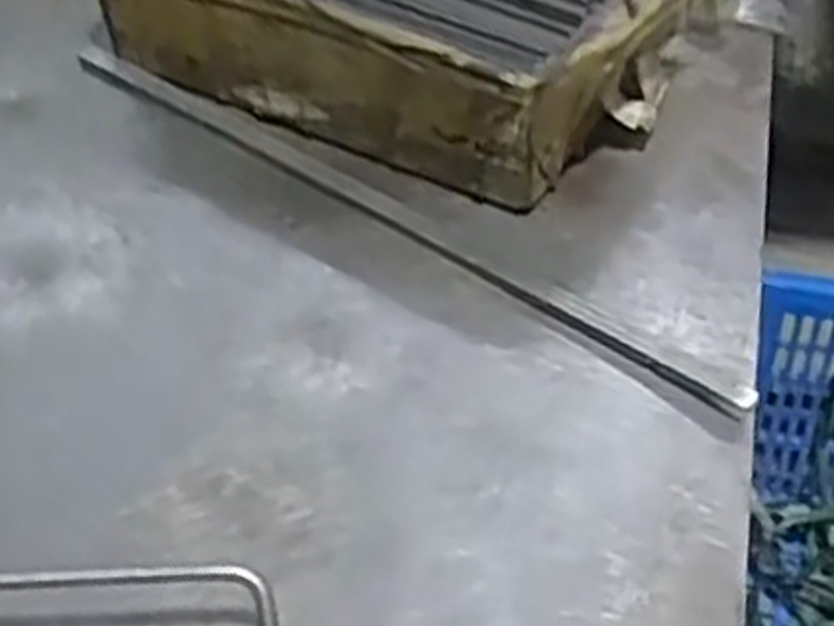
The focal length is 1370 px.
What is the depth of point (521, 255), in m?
0.59
